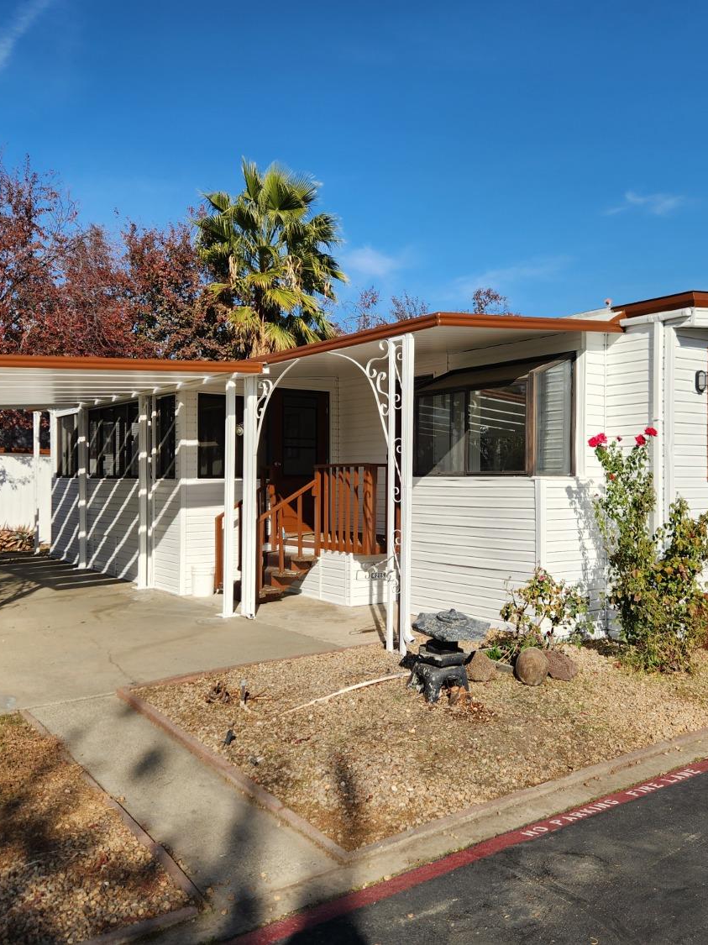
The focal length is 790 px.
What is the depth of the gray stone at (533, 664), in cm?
611.7
